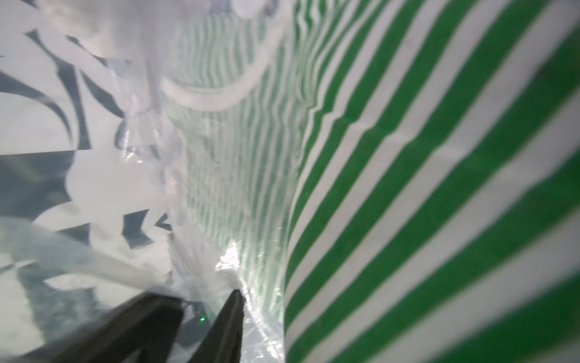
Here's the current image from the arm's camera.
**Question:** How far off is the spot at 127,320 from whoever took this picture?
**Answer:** 7.1cm or so.

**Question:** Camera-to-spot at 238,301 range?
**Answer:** Around 8.7cm.

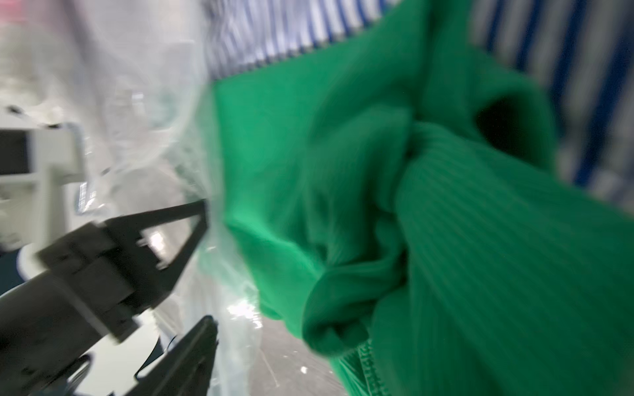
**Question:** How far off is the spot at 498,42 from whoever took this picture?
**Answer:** 8.1cm or so.

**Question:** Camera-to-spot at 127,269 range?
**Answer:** Around 14.6cm.

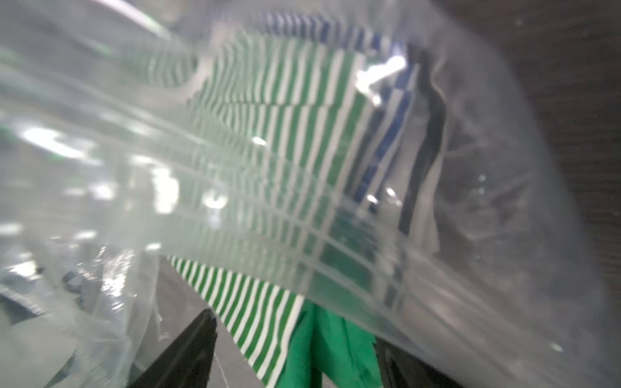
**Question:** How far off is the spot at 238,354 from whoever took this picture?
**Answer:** 22.9cm or so.

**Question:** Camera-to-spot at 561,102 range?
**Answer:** Around 9.4cm.

